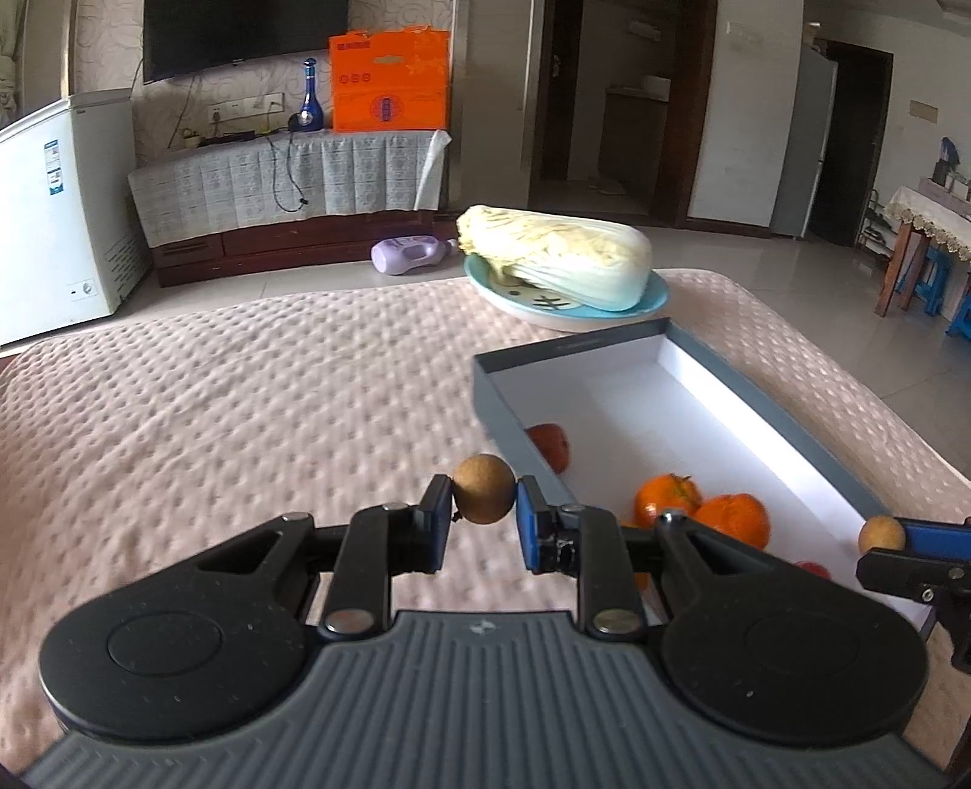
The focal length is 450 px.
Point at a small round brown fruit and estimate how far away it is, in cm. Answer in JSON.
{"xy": [483, 483], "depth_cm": 14.4}
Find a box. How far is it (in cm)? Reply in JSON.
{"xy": [389, 81], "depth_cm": 128.7}
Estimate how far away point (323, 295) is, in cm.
43.9
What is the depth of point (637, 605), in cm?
6.3
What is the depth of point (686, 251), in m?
2.178
